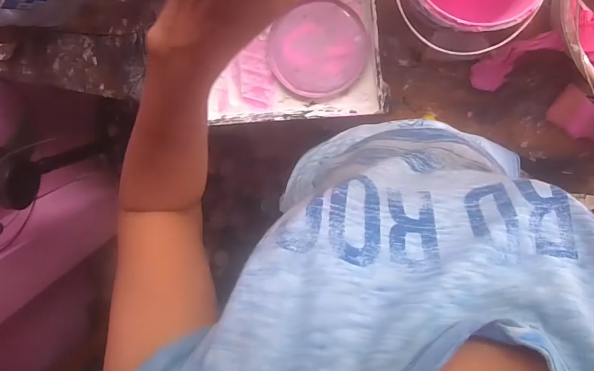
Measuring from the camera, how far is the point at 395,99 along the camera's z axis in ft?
2.009

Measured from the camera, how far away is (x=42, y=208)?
1024 millimetres

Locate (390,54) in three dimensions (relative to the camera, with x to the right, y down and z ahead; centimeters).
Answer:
(14.1, -19.9, 58.7)

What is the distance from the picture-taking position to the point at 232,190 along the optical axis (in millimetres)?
1500

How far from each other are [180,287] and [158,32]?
0.532ft

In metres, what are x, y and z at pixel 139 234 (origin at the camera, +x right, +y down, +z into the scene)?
(-0.119, 0.041, 0.292)

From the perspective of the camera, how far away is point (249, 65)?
23.76 inches

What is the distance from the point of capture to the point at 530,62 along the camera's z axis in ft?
1.758

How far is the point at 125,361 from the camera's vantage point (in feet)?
0.741

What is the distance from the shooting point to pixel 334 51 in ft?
1.849

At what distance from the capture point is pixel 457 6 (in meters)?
0.467

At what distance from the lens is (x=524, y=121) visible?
22.57 inches

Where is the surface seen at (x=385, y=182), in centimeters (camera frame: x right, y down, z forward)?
(6.0, -0.2, 27.2)
